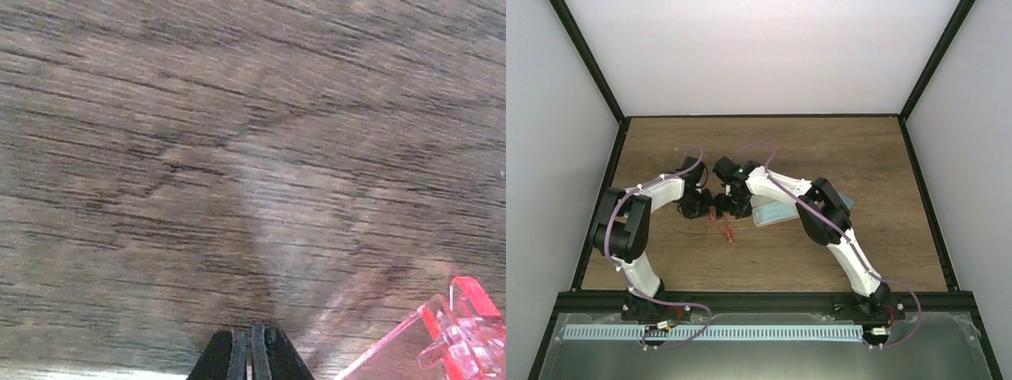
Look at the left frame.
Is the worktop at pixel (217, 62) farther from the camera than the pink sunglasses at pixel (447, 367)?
No.
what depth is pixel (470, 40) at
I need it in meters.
Close to 0.082 m.
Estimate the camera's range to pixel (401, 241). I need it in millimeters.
96 mm, roughly.
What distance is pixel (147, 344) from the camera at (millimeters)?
Estimated at 91 mm.
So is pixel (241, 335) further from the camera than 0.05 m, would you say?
Yes.
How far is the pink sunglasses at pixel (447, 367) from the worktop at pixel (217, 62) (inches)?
About 3.2 in.
